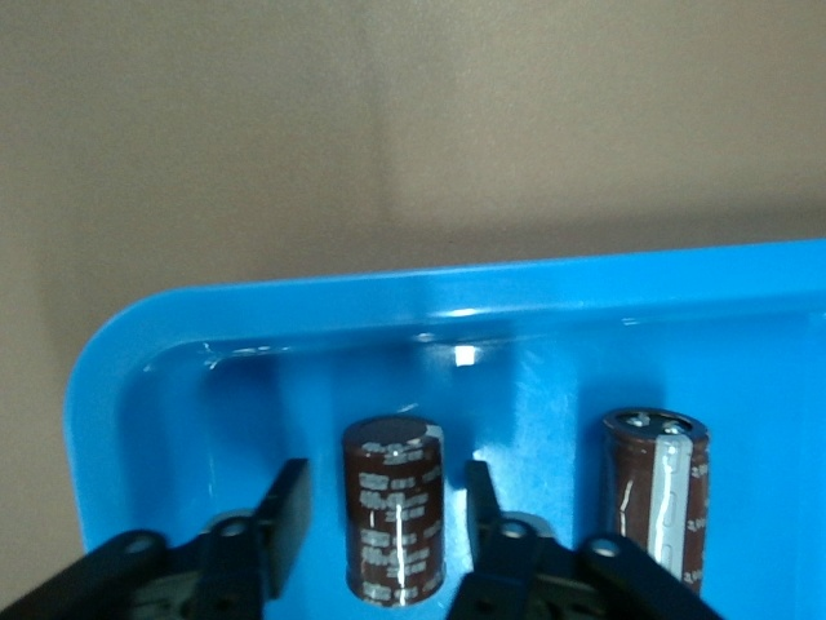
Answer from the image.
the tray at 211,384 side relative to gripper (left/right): left
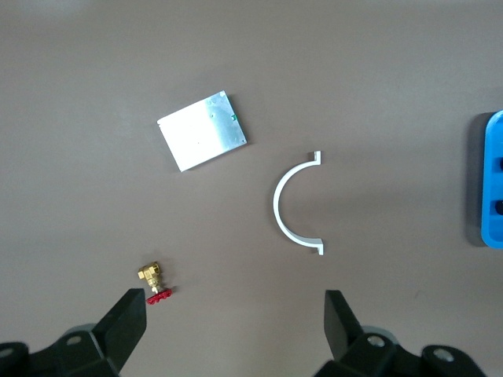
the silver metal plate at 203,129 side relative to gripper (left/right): left
